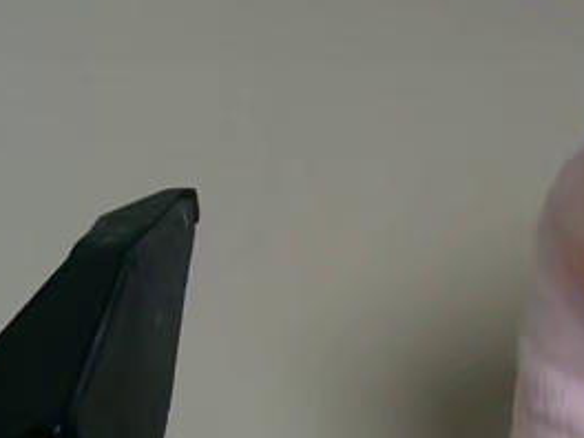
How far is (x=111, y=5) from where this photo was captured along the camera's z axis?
1.556ft

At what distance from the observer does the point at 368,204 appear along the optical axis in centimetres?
39.4

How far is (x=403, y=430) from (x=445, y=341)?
0.160ft

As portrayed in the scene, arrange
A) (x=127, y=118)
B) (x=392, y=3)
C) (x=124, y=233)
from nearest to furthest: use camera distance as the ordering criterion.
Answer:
1. (x=124, y=233)
2. (x=127, y=118)
3. (x=392, y=3)

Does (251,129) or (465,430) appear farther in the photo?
(251,129)

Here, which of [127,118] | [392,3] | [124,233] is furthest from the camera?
[392,3]

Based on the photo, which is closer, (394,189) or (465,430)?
(465,430)

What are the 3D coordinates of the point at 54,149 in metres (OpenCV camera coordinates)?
(-0.100, -0.030, 0.375)

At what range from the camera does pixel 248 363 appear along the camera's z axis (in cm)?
31.2

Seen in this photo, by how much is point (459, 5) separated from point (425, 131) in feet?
0.56

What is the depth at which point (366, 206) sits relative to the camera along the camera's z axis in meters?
0.39

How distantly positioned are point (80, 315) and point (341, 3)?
475 millimetres

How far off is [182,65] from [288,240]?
131 millimetres

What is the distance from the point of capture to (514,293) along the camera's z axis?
370mm

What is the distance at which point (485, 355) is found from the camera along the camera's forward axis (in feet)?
1.11

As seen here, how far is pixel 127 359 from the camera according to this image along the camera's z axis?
94mm

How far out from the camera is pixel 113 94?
0.41m

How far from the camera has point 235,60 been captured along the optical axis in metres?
0.46

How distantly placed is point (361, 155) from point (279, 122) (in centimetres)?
4.3

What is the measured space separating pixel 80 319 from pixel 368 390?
0.775 feet

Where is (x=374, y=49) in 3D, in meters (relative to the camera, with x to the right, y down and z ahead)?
(0.049, -0.100, 0.503)

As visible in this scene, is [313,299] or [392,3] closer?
[313,299]

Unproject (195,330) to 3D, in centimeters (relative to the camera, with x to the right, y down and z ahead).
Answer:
(-3.4, 3.9, 31.8)
